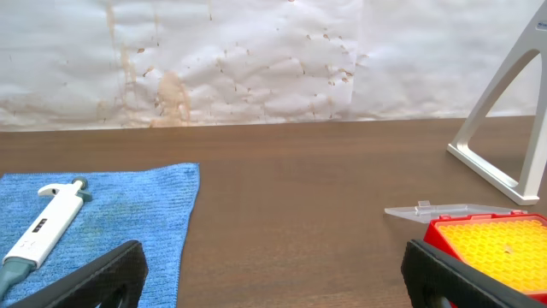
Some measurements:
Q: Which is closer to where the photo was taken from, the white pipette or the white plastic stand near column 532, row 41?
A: the white pipette
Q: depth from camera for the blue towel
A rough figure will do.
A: The blue towel sits about 37 cm away.
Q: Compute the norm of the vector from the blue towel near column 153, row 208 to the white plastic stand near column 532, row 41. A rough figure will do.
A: I get 55 cm.
